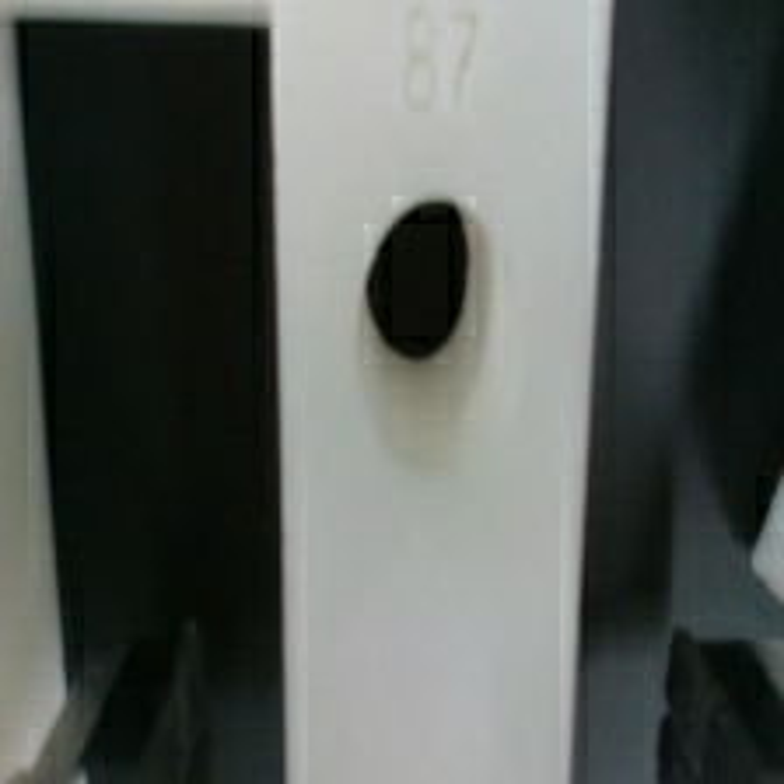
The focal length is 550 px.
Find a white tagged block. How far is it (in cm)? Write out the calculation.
Position in the image: (435, 509)
Edge pixels: (281, 392), (586, 392)
Size in pixels = 586 - 281 = 305 px
Real size ≈ 3.0 cm
Depth = focal length * real size / size in pixels = 550 * 3.0 / 305 = 5.4 cm
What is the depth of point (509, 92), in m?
0.051
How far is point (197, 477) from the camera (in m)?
0.084
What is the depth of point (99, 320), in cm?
8.0
